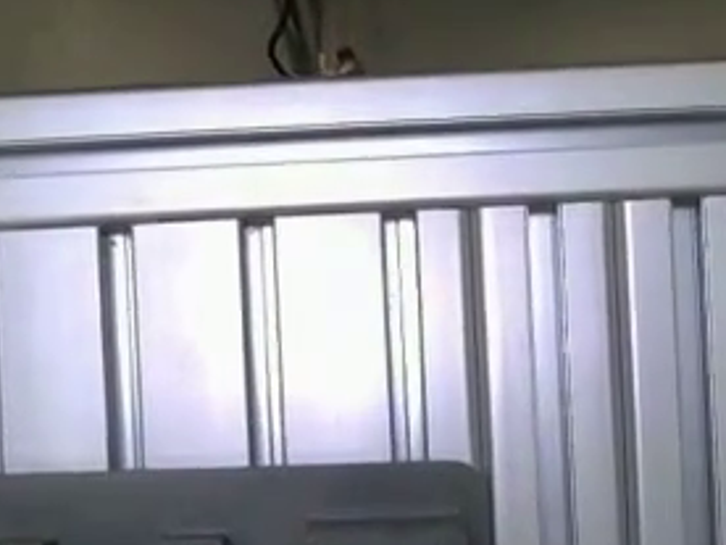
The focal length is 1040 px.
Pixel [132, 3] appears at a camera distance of 119 centimeters.
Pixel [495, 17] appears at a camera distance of 117 centimeters.
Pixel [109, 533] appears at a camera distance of 27 centimeters.
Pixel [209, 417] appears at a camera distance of 28 centimeters.
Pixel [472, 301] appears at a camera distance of 29 centimeters.
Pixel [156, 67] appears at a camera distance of 118 centimeters.
